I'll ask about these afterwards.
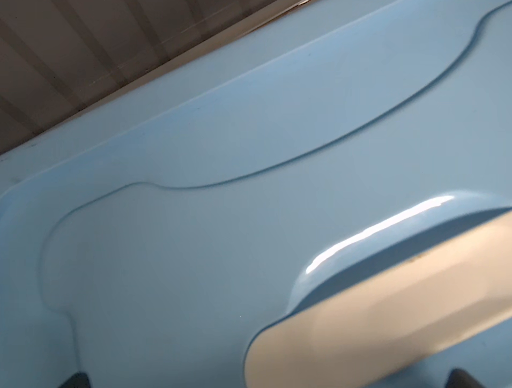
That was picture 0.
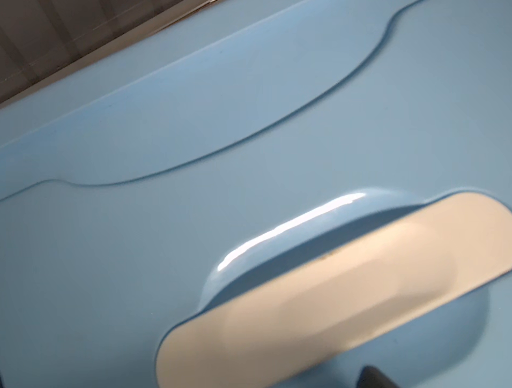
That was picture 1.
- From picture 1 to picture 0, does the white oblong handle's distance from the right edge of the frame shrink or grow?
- Shrink
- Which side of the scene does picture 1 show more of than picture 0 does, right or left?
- Right
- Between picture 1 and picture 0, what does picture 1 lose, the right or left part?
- Left
